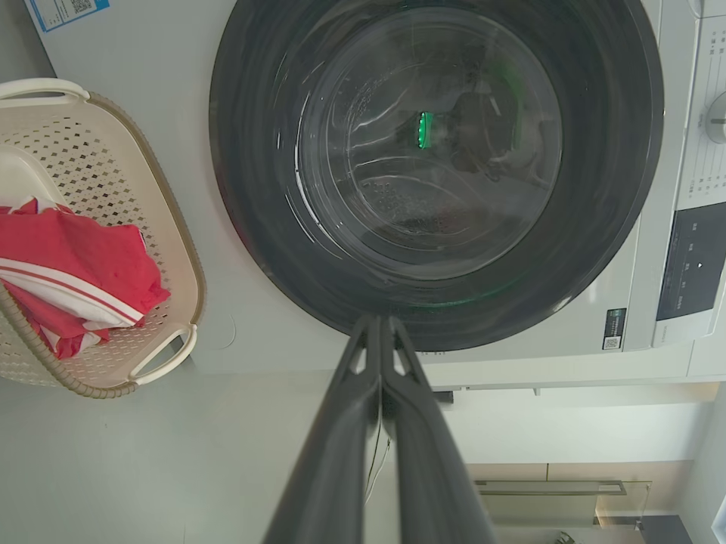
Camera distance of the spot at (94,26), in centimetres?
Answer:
Roughly 40.2 cm
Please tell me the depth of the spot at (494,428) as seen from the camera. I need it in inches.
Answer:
Roughly 111.4 in
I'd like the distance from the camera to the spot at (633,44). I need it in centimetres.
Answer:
Roughly 31.2 cm
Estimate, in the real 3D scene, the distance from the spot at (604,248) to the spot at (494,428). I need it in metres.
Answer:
Roughly 2.871 m
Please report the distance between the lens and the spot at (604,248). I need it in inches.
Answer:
Roughly 14.9 in
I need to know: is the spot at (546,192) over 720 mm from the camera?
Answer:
No
